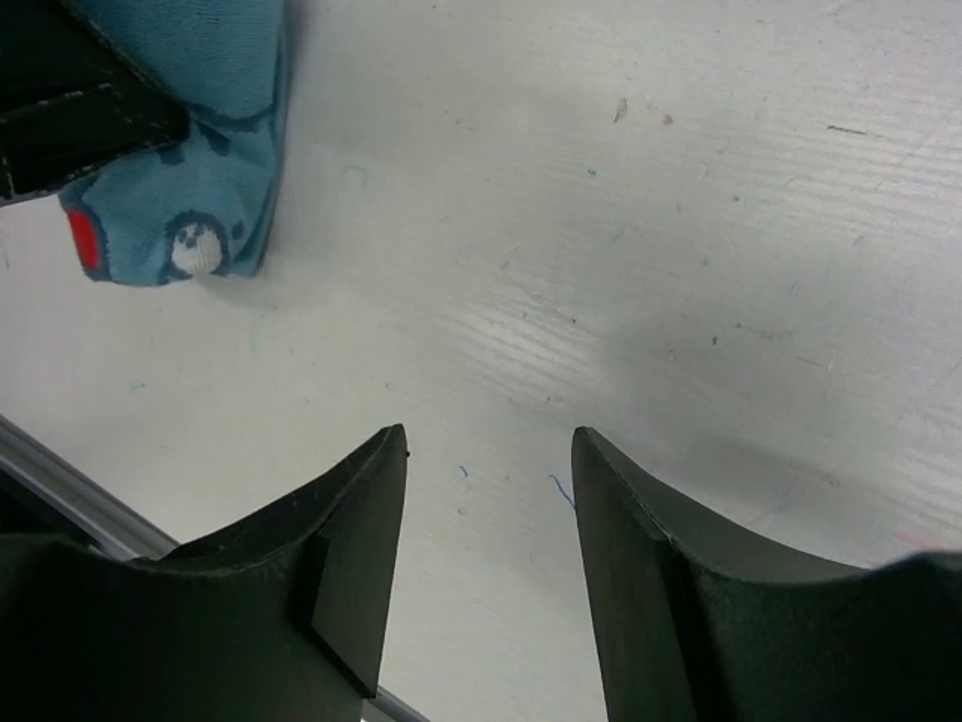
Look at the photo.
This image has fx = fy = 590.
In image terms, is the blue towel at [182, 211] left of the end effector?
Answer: Yes.
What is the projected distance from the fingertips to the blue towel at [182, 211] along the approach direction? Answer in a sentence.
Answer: To be level with the blue towel at [182, 211], the gripper must still advance 0.107 m.
